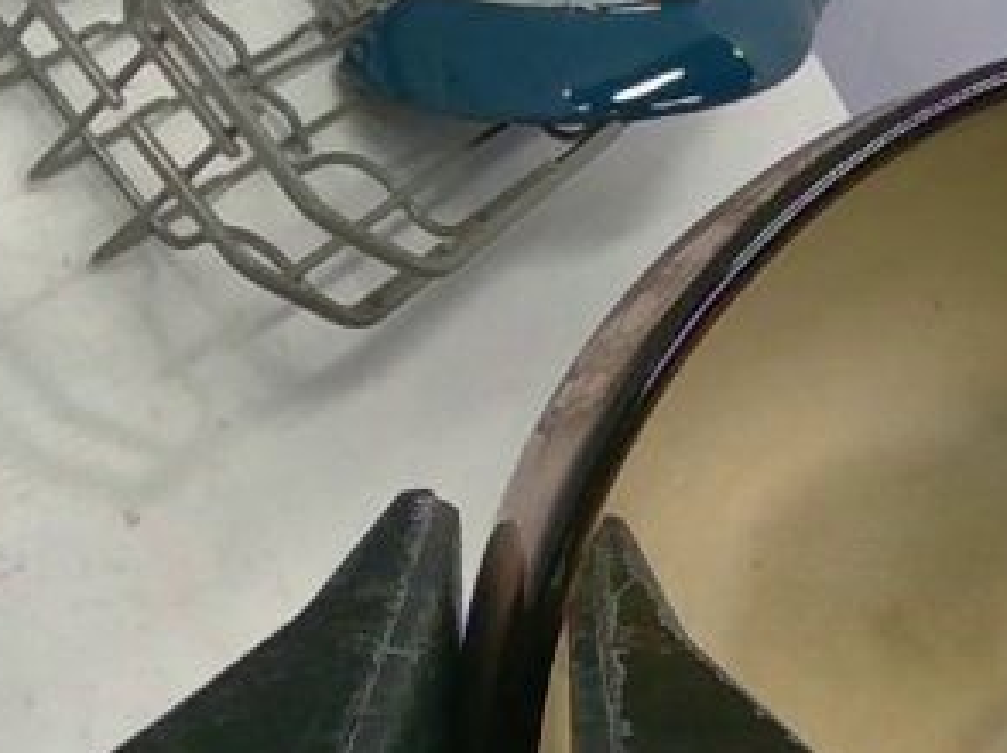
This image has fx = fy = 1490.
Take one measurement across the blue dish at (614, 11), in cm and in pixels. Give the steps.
Real size ≈ 16.2 cm
Opposite edges: (377, 17), (822, 8)
Size in the image = √((822 − 377)² + (17 − 8)²) = 445 px
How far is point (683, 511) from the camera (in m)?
0.158
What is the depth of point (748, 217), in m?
0.119
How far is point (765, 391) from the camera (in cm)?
15.7
